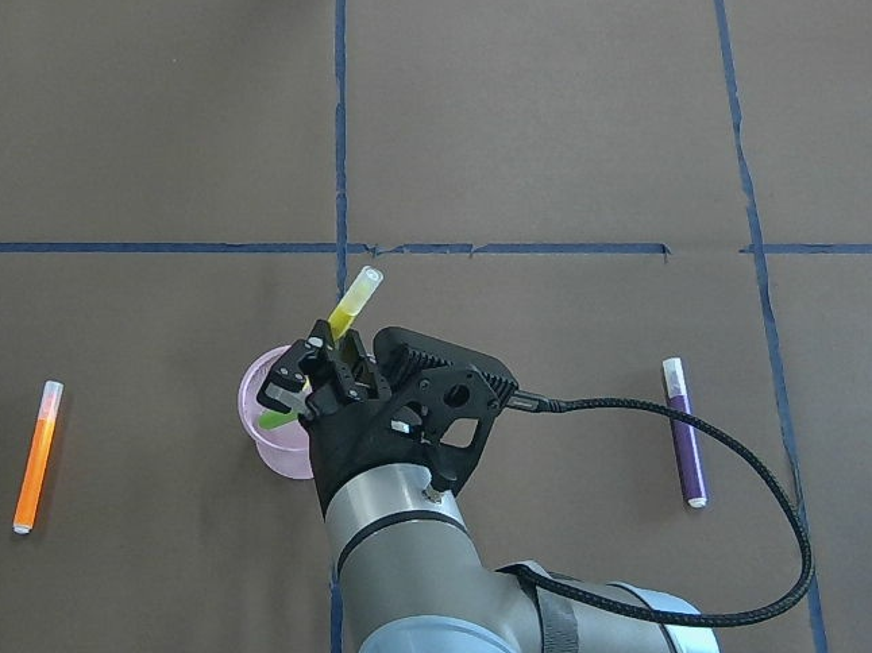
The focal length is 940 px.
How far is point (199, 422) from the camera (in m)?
0.837
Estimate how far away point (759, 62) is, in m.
0.977
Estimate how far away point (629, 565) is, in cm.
79.5
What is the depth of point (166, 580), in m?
0.789
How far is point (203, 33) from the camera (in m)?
0.984
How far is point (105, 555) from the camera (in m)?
0.792
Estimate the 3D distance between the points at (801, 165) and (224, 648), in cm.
71.4
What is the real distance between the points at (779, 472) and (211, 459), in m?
0.500
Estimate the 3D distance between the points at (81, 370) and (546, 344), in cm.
42.3
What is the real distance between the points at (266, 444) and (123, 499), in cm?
13.2
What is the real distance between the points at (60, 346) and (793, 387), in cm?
66.6
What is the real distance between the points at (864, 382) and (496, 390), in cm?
50.6
